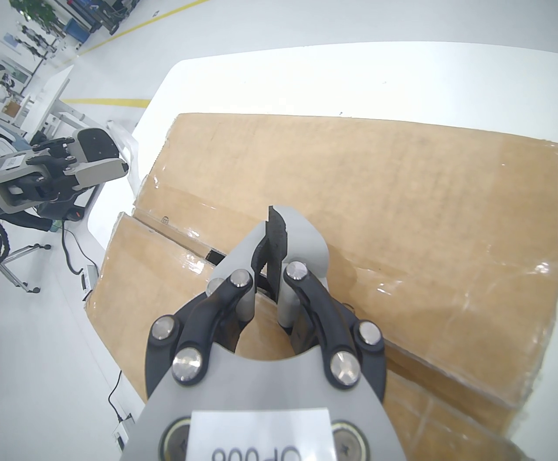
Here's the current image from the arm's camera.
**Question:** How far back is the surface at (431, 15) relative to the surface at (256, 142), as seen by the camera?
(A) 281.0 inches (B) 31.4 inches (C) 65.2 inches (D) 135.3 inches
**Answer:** (B)

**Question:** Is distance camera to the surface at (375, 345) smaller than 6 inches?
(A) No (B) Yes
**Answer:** (B)

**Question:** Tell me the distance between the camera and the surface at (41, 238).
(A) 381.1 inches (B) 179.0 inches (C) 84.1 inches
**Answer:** (C)

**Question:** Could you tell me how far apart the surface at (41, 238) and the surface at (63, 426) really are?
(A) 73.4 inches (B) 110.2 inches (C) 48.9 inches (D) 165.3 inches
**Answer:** (A)

